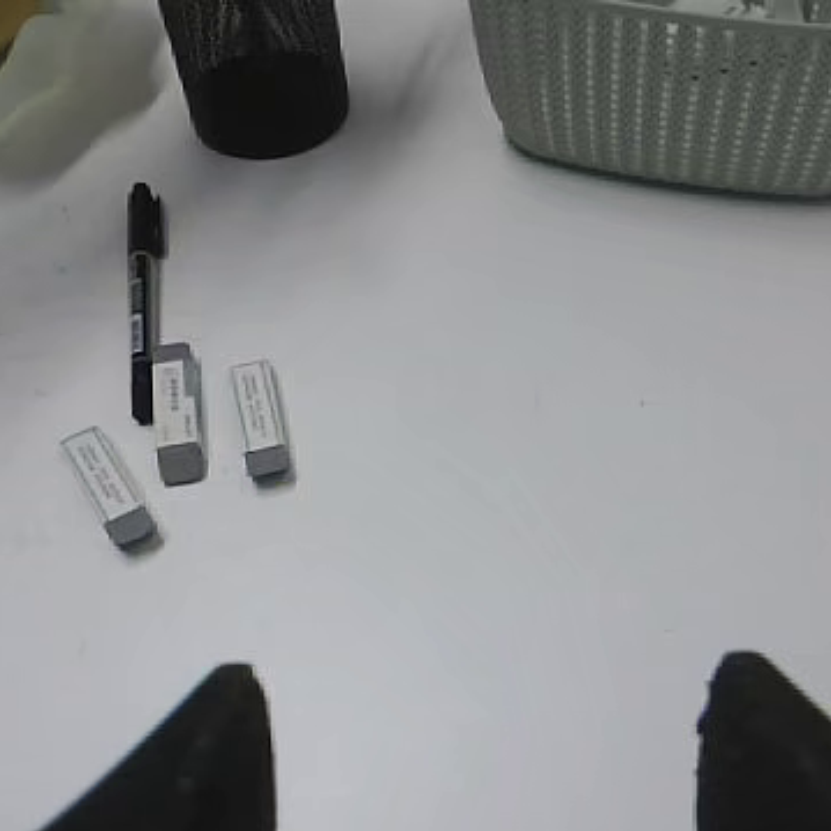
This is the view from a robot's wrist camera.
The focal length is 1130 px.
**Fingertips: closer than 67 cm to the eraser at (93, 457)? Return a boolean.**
True

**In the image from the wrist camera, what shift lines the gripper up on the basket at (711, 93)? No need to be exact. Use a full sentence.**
The end effector points straight at the basket at (711, 93) after shifting 10 cm right and 4 cm up.

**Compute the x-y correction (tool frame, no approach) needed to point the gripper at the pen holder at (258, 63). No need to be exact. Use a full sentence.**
The alignment correction needed for the pen holder at (258, 63) in the gripper frame is 9 cm left and 5 cm up.

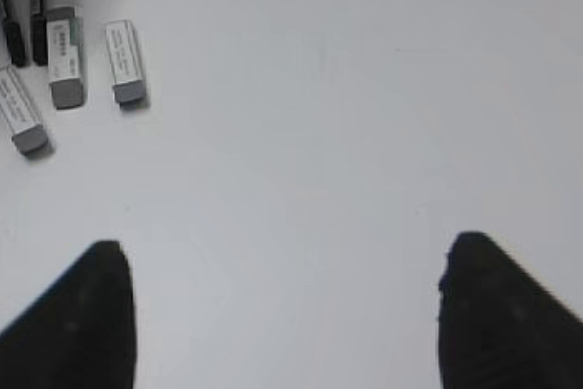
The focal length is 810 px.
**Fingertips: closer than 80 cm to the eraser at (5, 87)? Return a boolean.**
True

